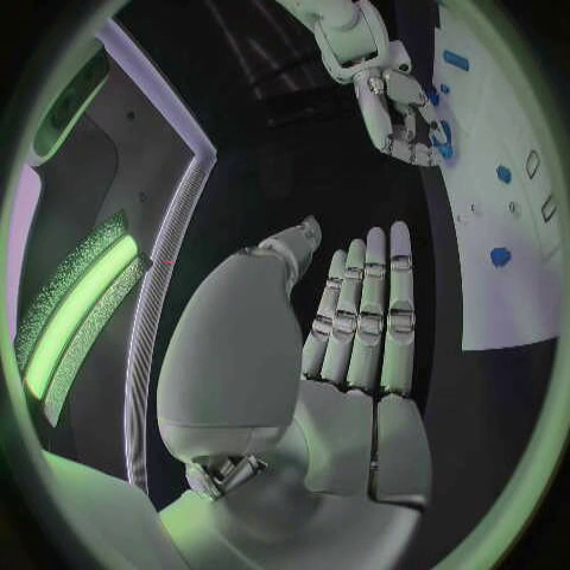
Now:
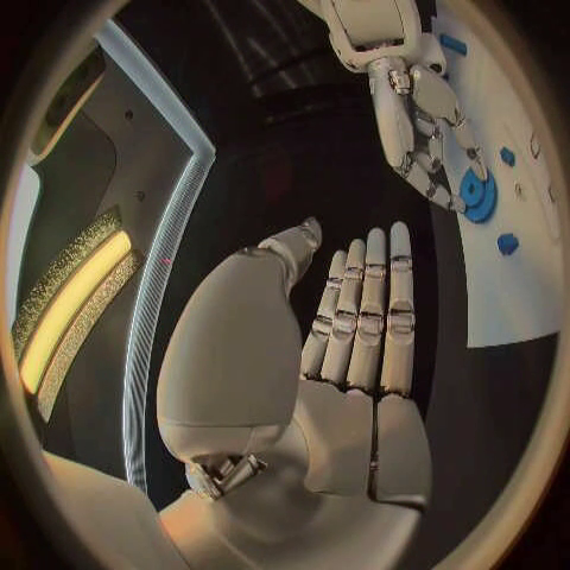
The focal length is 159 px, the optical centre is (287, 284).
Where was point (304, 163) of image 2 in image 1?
[305, 165]
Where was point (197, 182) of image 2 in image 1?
[198, 183]
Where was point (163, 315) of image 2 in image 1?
[164, 317]
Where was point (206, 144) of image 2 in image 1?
[206, 145]
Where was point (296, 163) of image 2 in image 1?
[297, 165]
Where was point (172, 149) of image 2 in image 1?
[173, 149]
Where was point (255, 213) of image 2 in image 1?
[257, 215]
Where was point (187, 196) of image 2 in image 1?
[187, 198]
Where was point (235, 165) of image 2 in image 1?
[236, 167]
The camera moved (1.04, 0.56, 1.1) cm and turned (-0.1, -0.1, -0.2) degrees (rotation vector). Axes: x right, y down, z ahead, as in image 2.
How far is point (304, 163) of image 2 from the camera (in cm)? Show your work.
In image 1: (305, 165)
Lens distortion: too large to triangulate
Depth by eye ≈ 89.5 cm
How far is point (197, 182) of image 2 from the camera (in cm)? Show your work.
In image 1: (198, 183)
Lens distortion: too large to triangulate
Depth by eye ≈ 131.3 cm
